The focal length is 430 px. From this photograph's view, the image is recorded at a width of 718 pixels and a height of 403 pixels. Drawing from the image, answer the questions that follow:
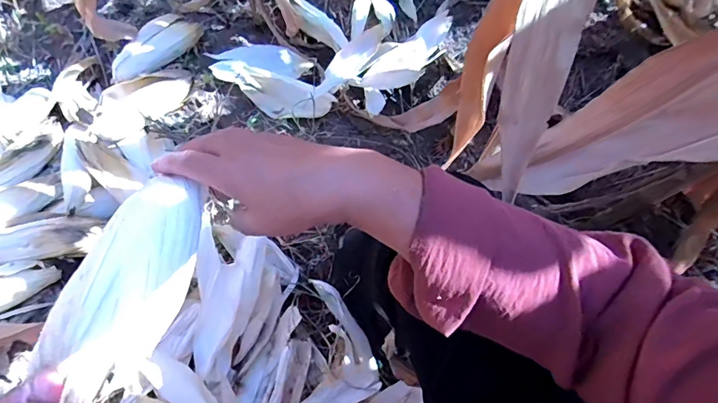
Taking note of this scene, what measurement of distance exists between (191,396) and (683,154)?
67.7cm

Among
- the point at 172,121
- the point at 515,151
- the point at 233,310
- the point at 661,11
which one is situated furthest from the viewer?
the point at 661,11

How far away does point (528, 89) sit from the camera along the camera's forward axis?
40.1 centimetres

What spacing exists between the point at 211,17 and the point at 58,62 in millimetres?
357

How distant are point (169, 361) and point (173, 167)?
1.562ft

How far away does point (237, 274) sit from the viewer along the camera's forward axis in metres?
0.71

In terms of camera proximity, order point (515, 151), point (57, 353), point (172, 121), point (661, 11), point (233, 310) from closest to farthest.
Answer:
point (57, 353), point (515, 151), point (233, 310), point (172, 121), point (661, 11)

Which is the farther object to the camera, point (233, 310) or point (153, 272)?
point (233, 310)

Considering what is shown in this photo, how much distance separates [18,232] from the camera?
0.71 meters

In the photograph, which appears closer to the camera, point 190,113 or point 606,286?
point 606,286

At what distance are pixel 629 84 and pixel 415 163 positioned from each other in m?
0.47

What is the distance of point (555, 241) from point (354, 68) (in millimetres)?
732

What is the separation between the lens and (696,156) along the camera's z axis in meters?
0.39

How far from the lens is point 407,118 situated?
2.667ft

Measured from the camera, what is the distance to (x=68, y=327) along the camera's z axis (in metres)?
0.26

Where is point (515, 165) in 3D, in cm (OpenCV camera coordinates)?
(15.0, -3.5, 43.9)

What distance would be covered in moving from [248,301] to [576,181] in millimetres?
518

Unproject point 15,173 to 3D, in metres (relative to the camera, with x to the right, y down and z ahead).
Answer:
(-0.654, -0.053, 0.751)

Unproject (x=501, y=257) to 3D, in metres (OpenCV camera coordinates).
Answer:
(0.091, 0.037, 0.294)

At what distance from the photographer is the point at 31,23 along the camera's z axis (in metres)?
0.93

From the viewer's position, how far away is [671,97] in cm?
44.0

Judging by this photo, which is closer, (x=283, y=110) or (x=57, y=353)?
(x=57, y=353)

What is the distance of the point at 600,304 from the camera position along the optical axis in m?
0.28
